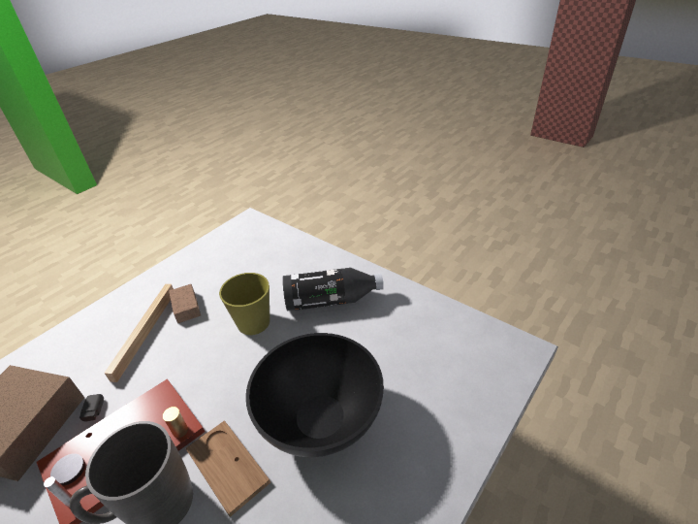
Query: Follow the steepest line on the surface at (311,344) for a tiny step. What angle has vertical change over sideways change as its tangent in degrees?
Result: 74
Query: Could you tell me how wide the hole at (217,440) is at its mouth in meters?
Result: 0.030
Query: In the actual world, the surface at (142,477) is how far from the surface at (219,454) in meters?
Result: 0.097
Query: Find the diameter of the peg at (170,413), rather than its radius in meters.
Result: 0.021
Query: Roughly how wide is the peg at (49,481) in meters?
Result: 0.011
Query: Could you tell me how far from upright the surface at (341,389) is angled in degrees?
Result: 51
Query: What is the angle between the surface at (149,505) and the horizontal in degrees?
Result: 89
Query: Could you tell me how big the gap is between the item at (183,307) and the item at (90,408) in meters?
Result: 0.165
